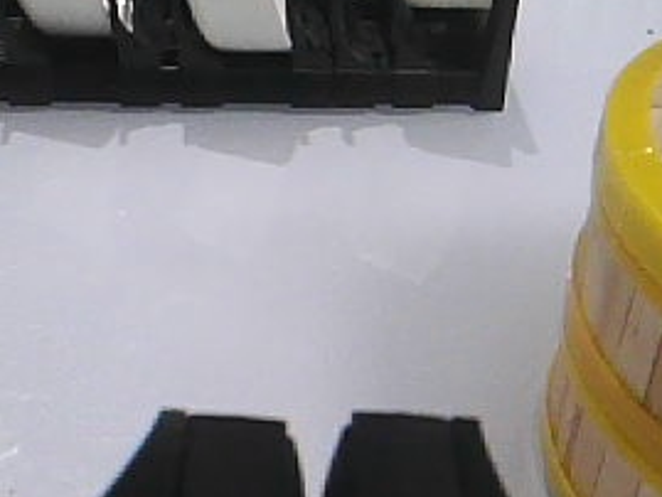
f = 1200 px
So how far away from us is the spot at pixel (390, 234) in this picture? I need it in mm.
593 mm

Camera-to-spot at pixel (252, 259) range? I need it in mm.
571 mm

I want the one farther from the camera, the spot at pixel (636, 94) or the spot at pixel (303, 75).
the spot at pixel (303, 75)

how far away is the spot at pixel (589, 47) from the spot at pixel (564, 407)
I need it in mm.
373 mm

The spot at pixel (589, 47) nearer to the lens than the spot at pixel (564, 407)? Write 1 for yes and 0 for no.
0

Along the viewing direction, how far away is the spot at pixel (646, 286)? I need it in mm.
372 mm

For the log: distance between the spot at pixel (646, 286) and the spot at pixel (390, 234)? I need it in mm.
232 mm

